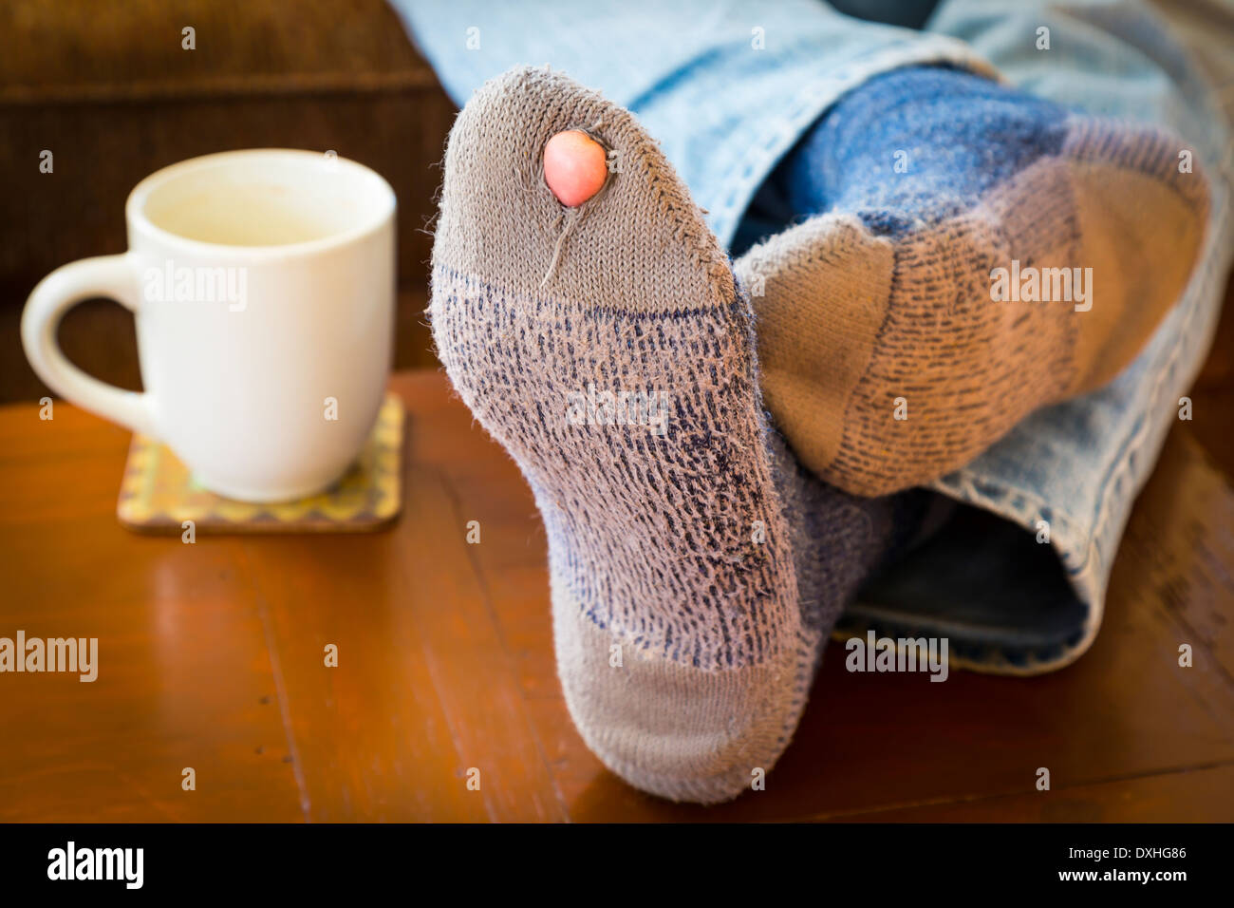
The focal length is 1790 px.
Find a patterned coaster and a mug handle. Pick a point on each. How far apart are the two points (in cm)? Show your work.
Patterned coaster: pixel (319, 513), depth ≈ 62.7 cm
Mug handle: pixel (50, 352), depth ≈ 61.8 cm
Offset in the image plane ≈ 10.7 cm
Depth offset = 62.7 − 61.8 = 0.9 cm
Distance = √(offset in the image plane² + depth offset²) = √(10.7² + 0.9²) = 10.7 cm
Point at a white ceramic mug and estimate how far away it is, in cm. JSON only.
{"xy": [243, 315], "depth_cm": 58.4}
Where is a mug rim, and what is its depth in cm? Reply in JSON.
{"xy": [253, 252], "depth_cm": 57.1}
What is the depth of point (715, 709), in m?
0.53
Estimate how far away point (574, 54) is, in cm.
70.8
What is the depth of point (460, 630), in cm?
58.0
